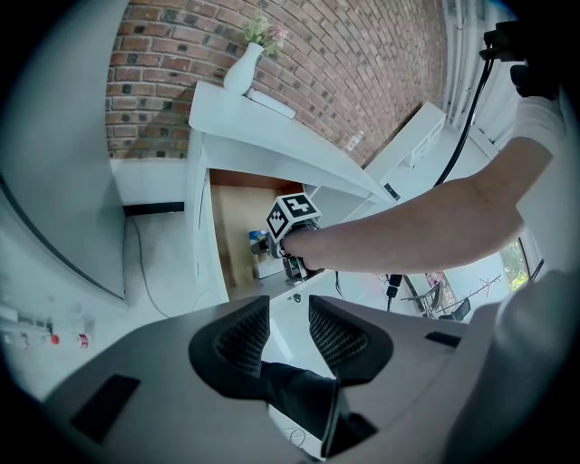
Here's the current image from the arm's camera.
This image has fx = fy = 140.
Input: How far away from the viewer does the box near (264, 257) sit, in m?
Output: 0.378 m.
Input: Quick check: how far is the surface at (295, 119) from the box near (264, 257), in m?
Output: They're about 0.864 m apart.
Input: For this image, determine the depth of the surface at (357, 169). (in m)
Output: Depth: 0.894 m.
